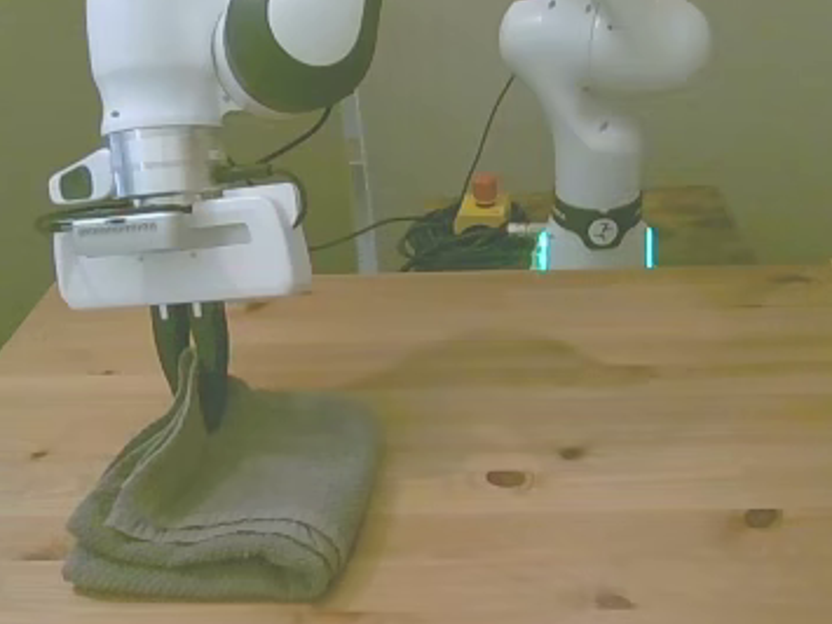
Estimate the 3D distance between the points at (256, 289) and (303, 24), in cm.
18.7
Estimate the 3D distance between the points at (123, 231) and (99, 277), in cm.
4.1
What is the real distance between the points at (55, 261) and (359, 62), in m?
0.284
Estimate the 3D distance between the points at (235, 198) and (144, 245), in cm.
8.6
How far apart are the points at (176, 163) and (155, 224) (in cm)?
5.5
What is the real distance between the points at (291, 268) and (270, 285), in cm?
2.0
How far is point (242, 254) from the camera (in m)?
0.661
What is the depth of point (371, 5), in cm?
61.7
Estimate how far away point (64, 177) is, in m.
0.673
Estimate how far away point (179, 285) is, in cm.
67.8
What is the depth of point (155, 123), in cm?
63.9
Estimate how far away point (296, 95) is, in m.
0.608
